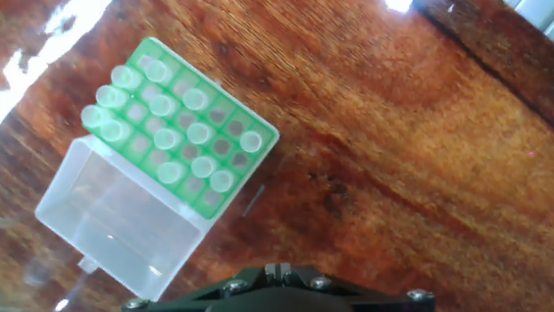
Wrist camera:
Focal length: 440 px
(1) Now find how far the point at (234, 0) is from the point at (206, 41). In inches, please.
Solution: 2.0in.
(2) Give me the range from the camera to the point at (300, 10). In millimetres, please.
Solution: 442mm.
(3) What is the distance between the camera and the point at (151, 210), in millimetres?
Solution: 398mm.
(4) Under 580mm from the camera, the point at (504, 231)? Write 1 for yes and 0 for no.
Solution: 1
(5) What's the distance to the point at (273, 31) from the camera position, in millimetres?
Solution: 444mm.
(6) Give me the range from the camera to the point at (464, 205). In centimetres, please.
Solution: 44.2cm.
